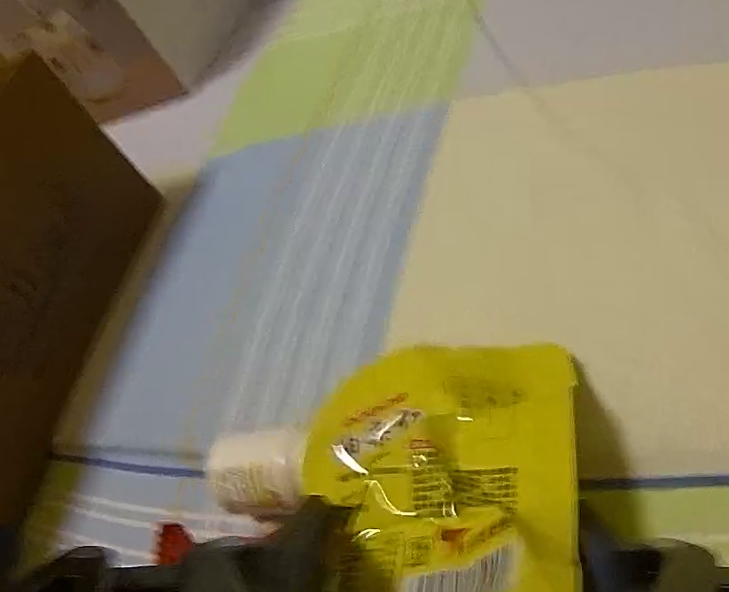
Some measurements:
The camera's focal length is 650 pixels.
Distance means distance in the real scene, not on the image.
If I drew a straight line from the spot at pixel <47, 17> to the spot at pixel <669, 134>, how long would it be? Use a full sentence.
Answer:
The spot at pixel <47, 17> and the spot at pixel <669, 134> are 37.6 centimetres apart.
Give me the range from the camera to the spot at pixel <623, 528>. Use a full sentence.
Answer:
The estimated depth of the spot at pixel <623, 528> from the camera is 15.5 centimetres.
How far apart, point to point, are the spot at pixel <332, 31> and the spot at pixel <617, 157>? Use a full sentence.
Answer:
The segment joining the spot at pixel <332, 31> and the spot at pixel <617, 157> has a length of 21.9 centimetres.
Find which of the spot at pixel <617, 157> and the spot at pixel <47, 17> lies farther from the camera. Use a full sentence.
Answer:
Depth comparison of the spot at pixel <617, 157> and the spot at pixel <47, 17>: the farther is the spot at pixel <47, 17>.
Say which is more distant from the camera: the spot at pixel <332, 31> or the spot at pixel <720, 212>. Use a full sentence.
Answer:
From the camera's viewpoint, the farther of the spot at pixel <332, 31> and the spot at pixel <720, 212> is the spot at pixel <332, 31>.
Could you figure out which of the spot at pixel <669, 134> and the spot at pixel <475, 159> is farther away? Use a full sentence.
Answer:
Of the spot at pixel <669, 134> and the spot at pixel <475, 159>, the more remote from the camera is the spot at pixel <475, 159>.
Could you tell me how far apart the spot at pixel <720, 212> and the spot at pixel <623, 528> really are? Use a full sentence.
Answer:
The actual distance between the spot at pixel <720, 212> and the spot at pixel <623, 528> is close to 10.9 centimetres.
